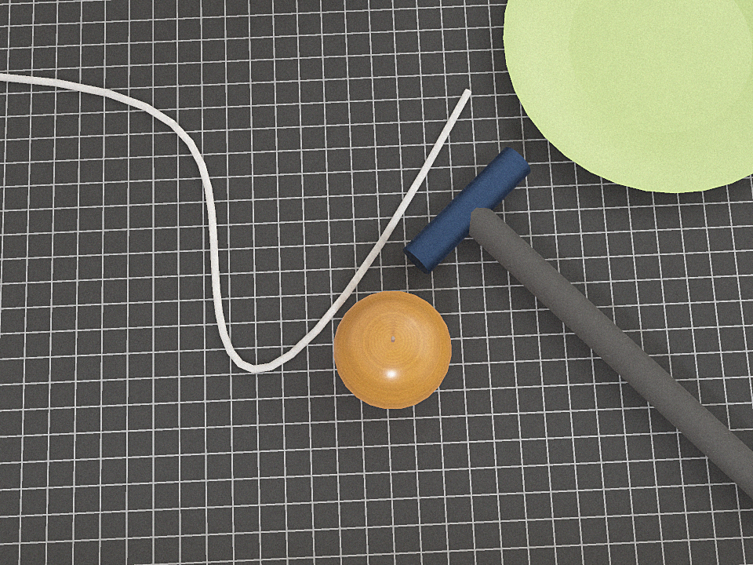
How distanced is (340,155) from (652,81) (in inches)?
9.77

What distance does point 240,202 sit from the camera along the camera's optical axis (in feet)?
2.719

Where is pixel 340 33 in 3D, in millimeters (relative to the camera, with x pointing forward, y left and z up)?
(858, 28, 196)

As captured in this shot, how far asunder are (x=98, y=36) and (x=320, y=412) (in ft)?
1.131

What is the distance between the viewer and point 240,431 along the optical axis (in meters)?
0.791

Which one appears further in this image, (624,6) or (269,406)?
(624,6)

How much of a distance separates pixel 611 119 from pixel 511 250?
0.451 ft

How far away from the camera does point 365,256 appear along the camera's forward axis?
81.9 cm

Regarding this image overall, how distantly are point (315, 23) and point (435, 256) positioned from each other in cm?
21.6

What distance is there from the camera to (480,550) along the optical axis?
77.2 cm

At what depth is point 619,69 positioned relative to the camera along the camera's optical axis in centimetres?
84.6

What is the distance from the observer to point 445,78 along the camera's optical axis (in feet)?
2.788

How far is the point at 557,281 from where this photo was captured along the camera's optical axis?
2.587ft

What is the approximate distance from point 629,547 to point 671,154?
292mm

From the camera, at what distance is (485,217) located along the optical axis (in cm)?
79.9

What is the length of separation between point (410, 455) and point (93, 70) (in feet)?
1.267

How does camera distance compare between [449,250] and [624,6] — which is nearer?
[449,250]

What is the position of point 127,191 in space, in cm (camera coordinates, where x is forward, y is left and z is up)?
(83.1, 19.0, 7.0)

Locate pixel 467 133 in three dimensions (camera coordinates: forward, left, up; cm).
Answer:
(84.0, -7.0, 11.5)

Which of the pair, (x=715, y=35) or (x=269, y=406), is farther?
(x=715, y=35)

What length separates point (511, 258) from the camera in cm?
79.4
